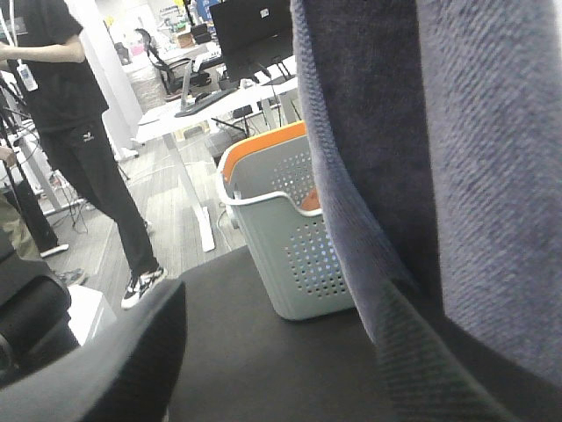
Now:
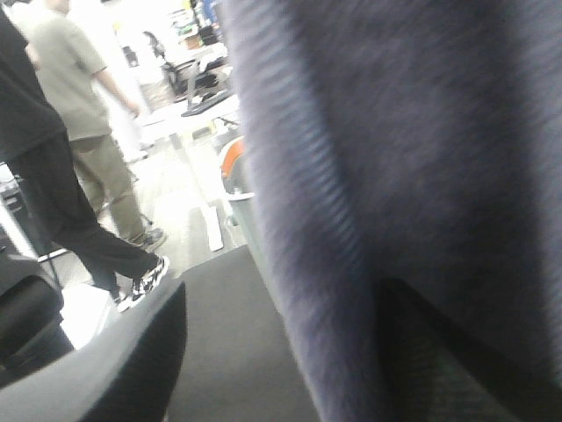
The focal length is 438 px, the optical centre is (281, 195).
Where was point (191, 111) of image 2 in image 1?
[186, 111]
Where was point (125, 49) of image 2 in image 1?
[117, 46]
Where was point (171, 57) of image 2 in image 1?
[164, 55]
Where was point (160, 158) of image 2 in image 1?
[151, 157]
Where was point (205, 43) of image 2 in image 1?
[197, 41]
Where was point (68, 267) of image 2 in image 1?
[58, 267]
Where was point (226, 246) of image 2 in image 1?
[219, 247]
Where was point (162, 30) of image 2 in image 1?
[154, 27]
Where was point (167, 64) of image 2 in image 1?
[159, 62]
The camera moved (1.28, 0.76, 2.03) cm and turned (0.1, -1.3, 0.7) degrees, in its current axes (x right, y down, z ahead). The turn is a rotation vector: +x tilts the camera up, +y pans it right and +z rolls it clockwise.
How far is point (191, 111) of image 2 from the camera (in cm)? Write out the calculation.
In image 1: (186, 111)
Lens distortion: small
Without the rotation = (186, 111) rotated by (-0.1, 1.3, -0.7) degrees = (195, 113)
Disparity in x = 195 - 191 = 4 px, too small to triangulate
Depth by eye ~ 199.3 cm
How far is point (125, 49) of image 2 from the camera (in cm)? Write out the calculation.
In image 1: (117, 46)
Lens distortion: small
Without the rotation = (117, 46) rotated by (-0.1, 1.3, -0.7) degrees = (127, 50)
Disparity in x = 127 - 125 = 2 px, too small to triangulate
Depth by eye ~ 434.7 cm
